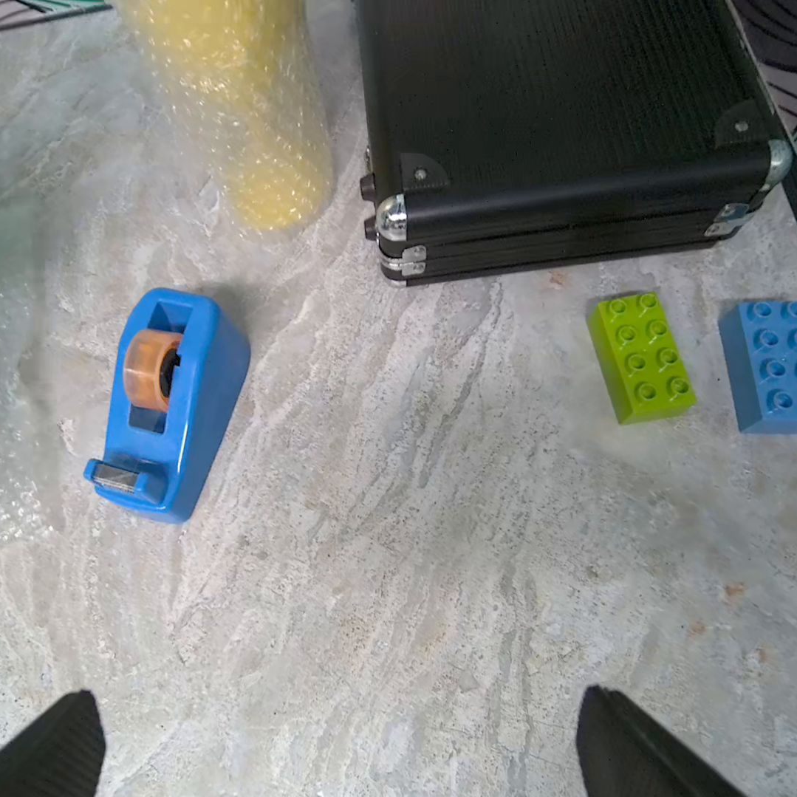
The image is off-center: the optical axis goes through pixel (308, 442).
- What is the 3D position of the blue tape dispenser relative to the camera, given as x, y, z in cm with axes x right, y down, z forward?
= (-9.0, -2.0, 27.4)
